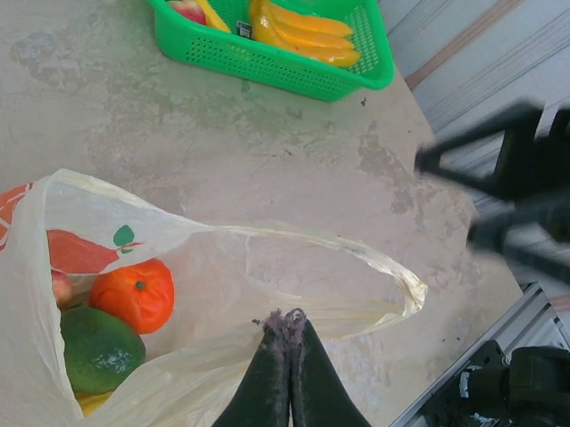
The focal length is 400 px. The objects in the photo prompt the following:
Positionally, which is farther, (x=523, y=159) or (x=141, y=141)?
(x=141, y=141)

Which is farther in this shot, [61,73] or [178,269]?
[61,73]

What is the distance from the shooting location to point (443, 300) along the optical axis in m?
0.616

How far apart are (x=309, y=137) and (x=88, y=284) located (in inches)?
14.78

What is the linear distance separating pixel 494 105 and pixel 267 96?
446 mm

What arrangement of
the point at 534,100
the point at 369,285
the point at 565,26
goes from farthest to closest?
the point at 534,100 > the point at 565,26 > the point at 369,285

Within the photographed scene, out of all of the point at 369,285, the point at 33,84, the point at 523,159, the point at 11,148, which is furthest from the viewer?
the point at 369,285

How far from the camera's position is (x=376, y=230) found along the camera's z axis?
599mm

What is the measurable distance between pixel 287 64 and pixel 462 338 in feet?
1.574

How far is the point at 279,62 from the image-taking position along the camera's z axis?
0.519 meters

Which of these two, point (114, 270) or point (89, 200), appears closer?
point (89, 200)

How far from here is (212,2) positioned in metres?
0.597

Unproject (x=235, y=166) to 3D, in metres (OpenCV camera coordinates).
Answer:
(-0.064, -0.062, 0.513)

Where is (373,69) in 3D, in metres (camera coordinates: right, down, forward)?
(0.139, -0.227, 0.618)

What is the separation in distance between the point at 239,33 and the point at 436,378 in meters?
0.579

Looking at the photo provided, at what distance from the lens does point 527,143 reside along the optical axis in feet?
0.723

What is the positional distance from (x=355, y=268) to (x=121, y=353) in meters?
0.337

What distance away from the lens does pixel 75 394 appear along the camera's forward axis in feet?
0.971

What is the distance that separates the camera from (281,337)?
8.4 cm

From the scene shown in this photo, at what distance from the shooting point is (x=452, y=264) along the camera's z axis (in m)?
0.657

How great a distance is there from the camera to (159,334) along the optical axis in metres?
0.376

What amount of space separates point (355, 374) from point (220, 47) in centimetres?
43.7

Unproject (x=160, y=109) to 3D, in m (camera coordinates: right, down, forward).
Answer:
(-0.155, -0.130, 0.487)
